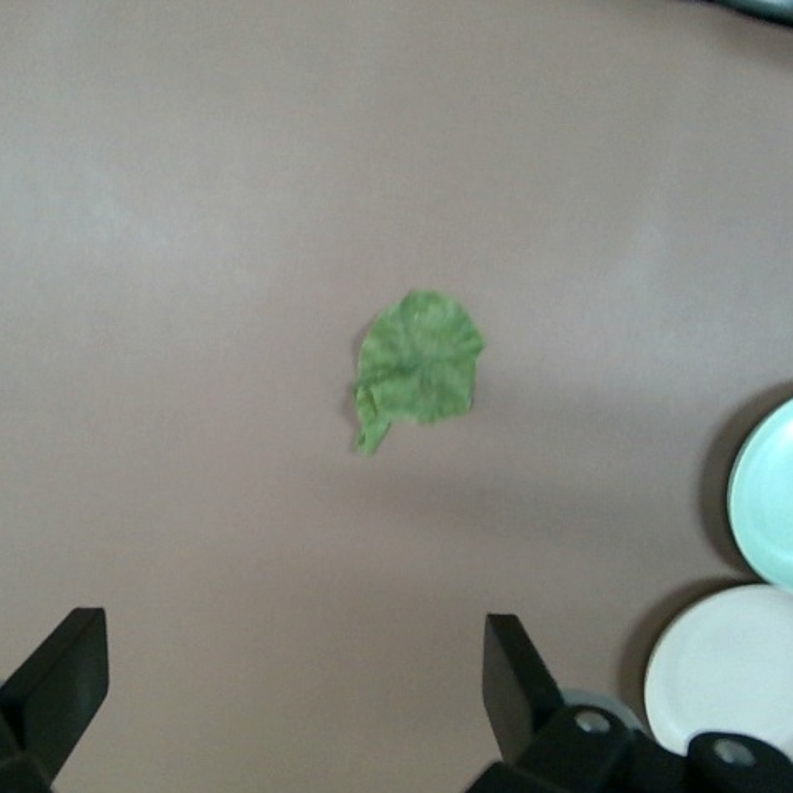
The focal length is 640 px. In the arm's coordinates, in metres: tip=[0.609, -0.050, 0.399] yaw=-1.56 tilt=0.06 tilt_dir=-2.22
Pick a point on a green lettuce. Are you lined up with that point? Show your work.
Green lettuce: at (422, 347)
Where the gripper would land: (304, 417)
Offset right in the picture ≈ 0.104 m
Offset up in the picture ≈ 0.060 m
Picture right, in the arm's axes = (cos(yaw), sin(yaw)) = (cos(-1.56), sin(-1.56)) = (0.011, -1.000)
Picture up, in the arm's axes = (-sin(yaw), cos(yaw)) = (1.000, 0.011)
Move = offset right × picture right + offset up × picture up = 0.104 × (0.011, -1.000) + 0.060 × (1.000, 0.011) = (0.061, -0.103) m
New position = tip + move = (0.609, -0.050) + (0.061, -0.103) = (0.670, -0.153) m
Length of the move = √(0.061² + (-0.103)²) = 0.120 m
Lined up (within 0.02 m)? 0.120 ≥ 0.02, so no
